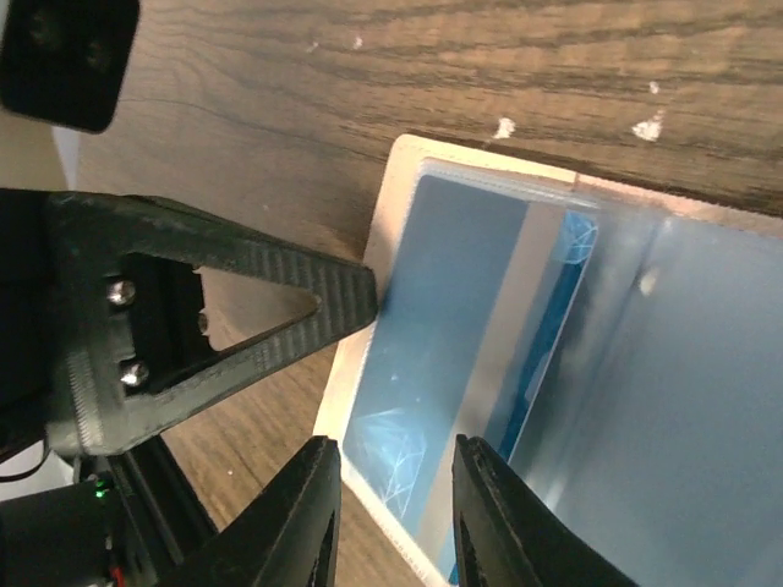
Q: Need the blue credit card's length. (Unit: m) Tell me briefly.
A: Somewhere around 0.088m.
